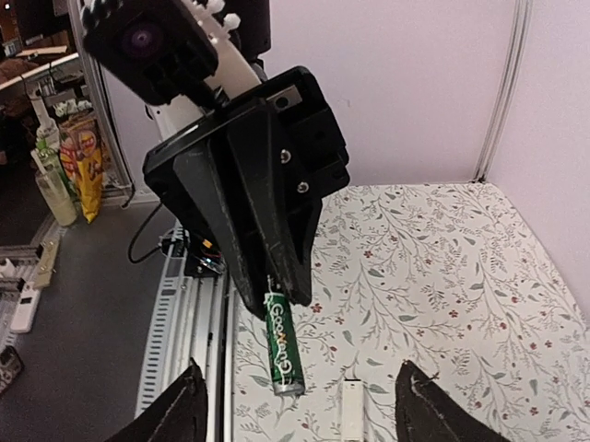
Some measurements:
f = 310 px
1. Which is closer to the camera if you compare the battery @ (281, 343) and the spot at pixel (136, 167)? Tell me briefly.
The battery @ (281, 343).
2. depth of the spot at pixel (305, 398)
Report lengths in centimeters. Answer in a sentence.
I'd say 40.7 cm.
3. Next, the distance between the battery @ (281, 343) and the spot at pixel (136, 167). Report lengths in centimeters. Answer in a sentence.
It's about 79.4 cm.
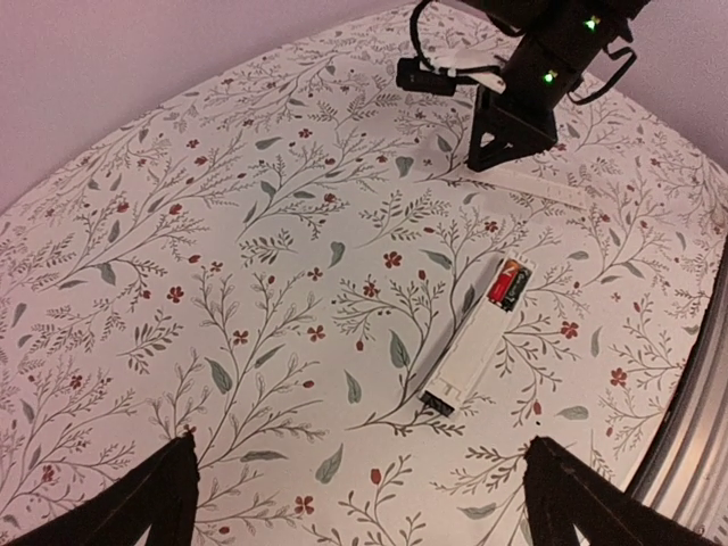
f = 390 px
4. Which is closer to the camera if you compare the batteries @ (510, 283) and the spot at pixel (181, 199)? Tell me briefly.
The batteries @ (510, 283).
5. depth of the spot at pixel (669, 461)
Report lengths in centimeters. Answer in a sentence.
I'd say 22.8 cm.
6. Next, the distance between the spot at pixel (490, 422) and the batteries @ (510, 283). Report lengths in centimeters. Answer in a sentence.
It's about 11.2 cm.
